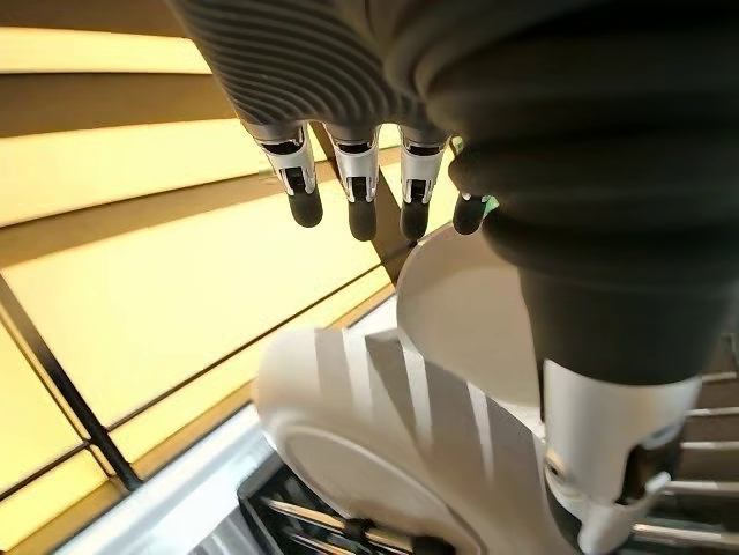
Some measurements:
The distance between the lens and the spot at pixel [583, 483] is 11.9 cm.
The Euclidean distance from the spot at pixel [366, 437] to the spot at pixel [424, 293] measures 22.2 cm.
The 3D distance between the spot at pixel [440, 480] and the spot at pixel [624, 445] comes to 11.1 cm.
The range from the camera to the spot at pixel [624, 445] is 9.8 cm.
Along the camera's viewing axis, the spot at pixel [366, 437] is 21.8 cm out.
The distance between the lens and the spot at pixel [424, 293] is 41.1 cm.
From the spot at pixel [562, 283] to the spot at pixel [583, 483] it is 8.7 cm.
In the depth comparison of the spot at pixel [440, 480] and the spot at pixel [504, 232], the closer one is the spot at pixel [504, 232].
